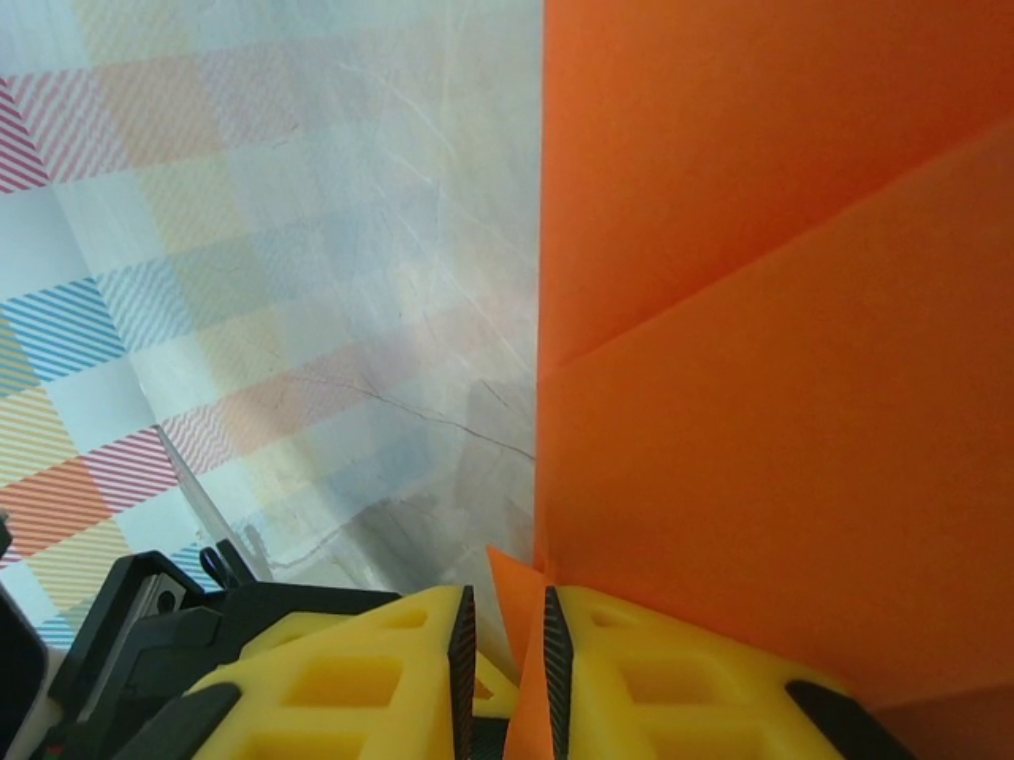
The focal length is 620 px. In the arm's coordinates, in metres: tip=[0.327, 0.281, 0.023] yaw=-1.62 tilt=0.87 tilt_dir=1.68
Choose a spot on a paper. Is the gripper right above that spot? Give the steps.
Paper: pixel (761, 398)
Going straight down, the gripper lands at: (554, 583)
Gap right in the image ≈ 0.024 m
Gap up in the image ≈ 0.047 m
Image right, in the arm's axes = (cos(yaw), sin(yaw)) = (cos(-1.62), sin(-1.62)) = (-0.049, -0.999)
Image up, in the arm's axes = (-sin(yaw), cos(yaw)) = (0.999, -0.049)
Move = gap right × image right + gap up × image up = 0.024 × (-0.049, -0.999) + 0.047 × (0.999, -0.049) = (0.046, -0.026) m
Goal = tip + move = (0.327, 0.281) + (0.046, -0.026) = (0.373, 0.255) m
Length of the move = √(0.046² + (-0.026)²) = 0.053 m
Lined up (within 0.02 m)? 0.053 ≥ 0.02, so no
